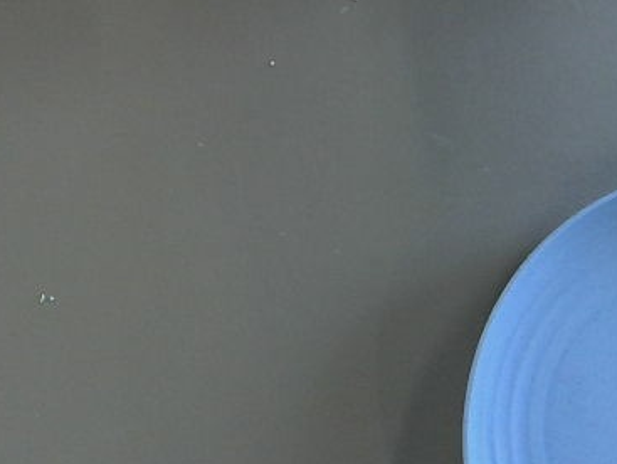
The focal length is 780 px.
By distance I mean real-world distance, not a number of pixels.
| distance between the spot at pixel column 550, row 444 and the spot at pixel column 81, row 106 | 0.249 metres |
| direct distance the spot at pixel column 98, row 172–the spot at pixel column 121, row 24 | 0.066 metres |
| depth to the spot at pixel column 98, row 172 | 0.331 metres |
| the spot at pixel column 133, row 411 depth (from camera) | 0.325 metres |
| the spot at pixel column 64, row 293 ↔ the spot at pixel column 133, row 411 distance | 0.057 metres |
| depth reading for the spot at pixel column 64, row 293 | 0.324 metres |
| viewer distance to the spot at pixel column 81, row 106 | 0.332 metres |
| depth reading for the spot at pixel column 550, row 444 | 0.346 metres |
